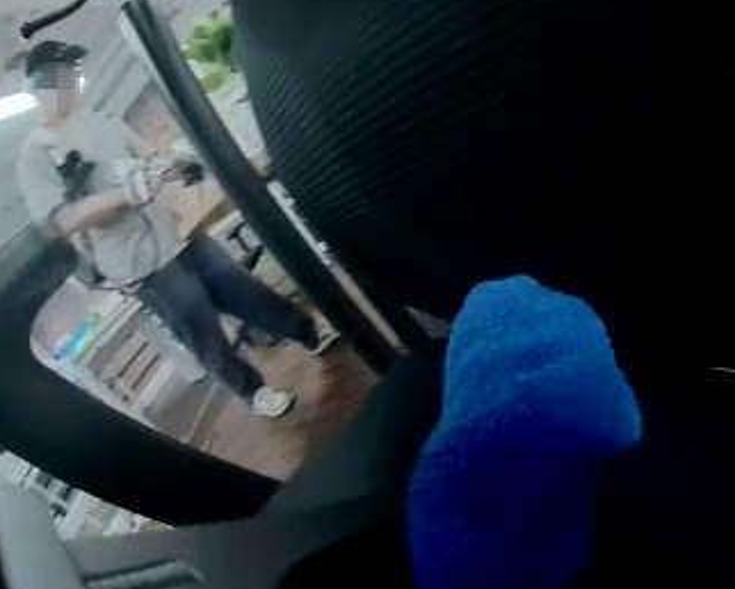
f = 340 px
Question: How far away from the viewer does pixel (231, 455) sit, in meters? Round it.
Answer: 1.55 meters.

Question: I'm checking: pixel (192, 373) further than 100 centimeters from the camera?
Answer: Yes.

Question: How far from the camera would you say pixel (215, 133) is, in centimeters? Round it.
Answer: 41 centimeters.

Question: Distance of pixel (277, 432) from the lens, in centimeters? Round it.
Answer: 146 centimeters.

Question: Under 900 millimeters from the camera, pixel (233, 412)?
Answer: No.

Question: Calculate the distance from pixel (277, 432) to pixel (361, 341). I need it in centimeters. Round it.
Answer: 112 centimeters.

